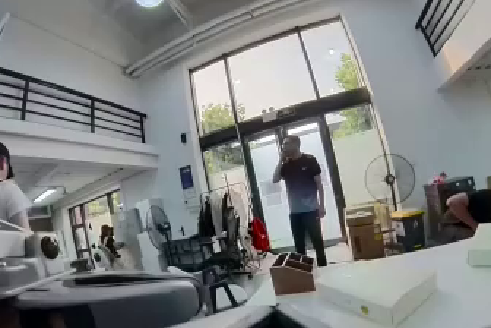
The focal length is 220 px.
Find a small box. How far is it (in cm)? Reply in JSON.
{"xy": [292, 270], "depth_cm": 78.4}
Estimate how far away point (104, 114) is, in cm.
349.5
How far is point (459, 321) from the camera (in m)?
0.372
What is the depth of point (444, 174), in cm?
263.2
